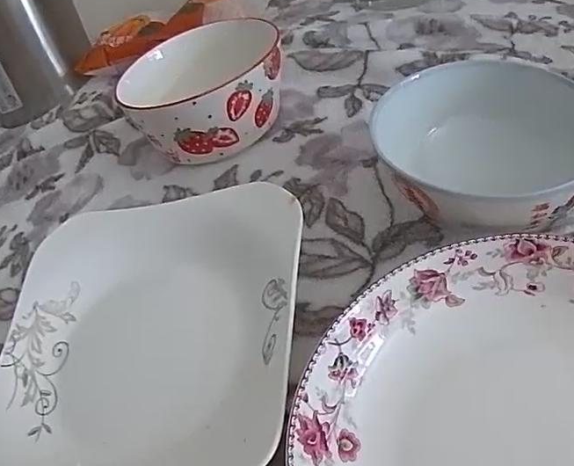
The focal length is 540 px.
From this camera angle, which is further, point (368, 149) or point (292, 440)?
point (368, 149)

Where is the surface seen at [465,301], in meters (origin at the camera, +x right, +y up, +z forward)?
(0.077, -0.029, 0.222)

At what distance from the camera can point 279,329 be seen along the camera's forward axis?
22.5 cm

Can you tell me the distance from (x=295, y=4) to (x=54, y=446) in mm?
459

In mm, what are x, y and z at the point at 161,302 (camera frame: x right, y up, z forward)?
(-67, -34, 278)

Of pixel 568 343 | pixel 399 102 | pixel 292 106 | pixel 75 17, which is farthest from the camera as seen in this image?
pixel 75 17

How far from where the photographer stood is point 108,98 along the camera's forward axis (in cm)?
45.0

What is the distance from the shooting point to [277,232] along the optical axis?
261 mm

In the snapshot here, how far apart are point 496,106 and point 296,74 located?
0.582 feet

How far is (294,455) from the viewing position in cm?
17.6

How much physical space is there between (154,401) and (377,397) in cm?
10.5

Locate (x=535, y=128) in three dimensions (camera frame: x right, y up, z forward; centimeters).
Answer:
(12.8, 5.9, 26.1)

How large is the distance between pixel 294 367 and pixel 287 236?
6.1cm

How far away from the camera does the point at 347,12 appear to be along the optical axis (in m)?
0.485

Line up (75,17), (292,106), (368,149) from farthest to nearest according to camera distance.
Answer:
(75,17)
(292,106)
(368,149)

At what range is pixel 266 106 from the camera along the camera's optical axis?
0.343m

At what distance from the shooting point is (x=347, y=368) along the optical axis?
207 mm

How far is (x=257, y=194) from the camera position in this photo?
27.9cm

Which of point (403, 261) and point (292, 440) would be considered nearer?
point (292, 440)

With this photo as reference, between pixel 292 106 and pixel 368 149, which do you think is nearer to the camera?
pixel 368 149

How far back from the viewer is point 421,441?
0.626ft

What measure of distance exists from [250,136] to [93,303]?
142mm

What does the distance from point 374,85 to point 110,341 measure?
246mm
